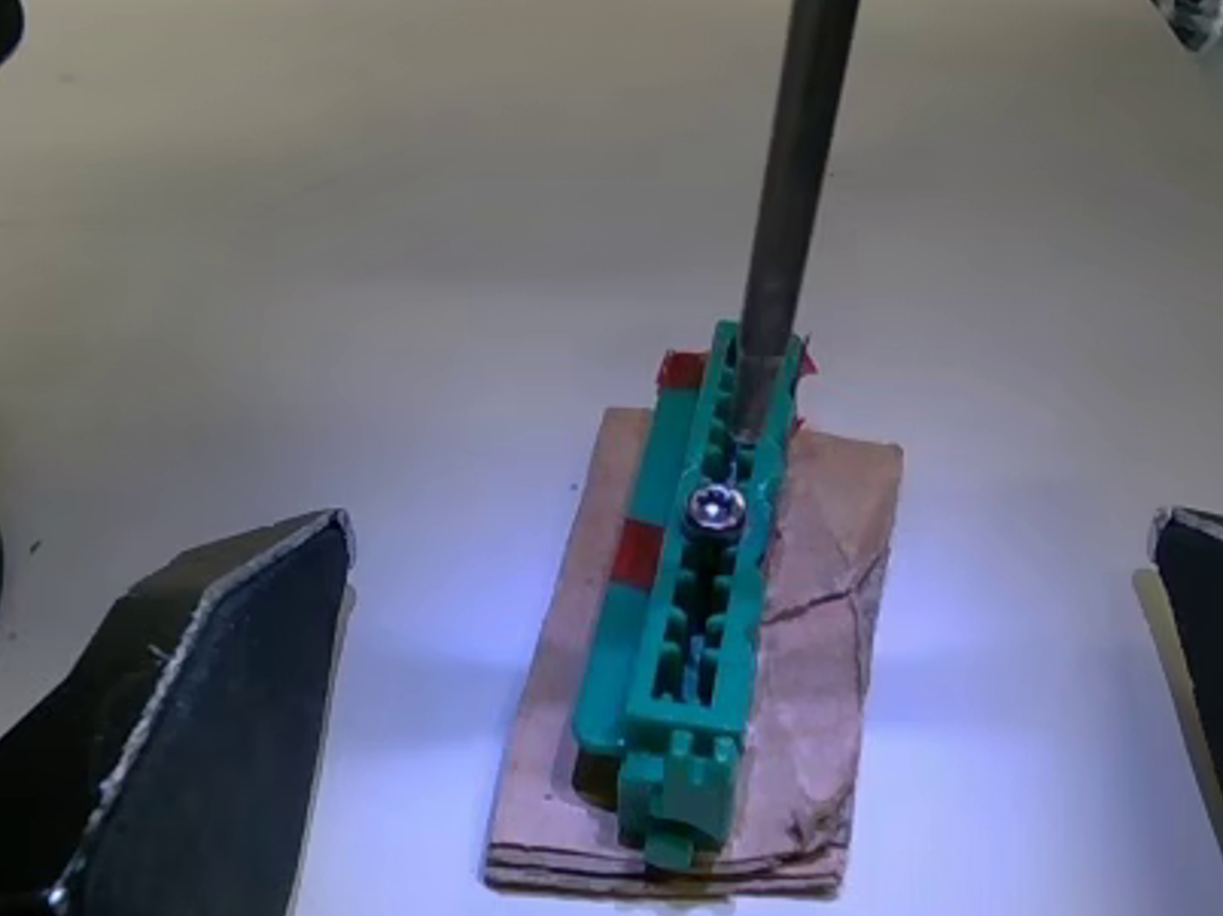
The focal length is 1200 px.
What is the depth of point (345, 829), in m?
0.091
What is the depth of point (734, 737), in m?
0.082
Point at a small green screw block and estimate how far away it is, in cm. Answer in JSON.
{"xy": [673, 652], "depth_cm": 8.5}
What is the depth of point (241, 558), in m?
0.087
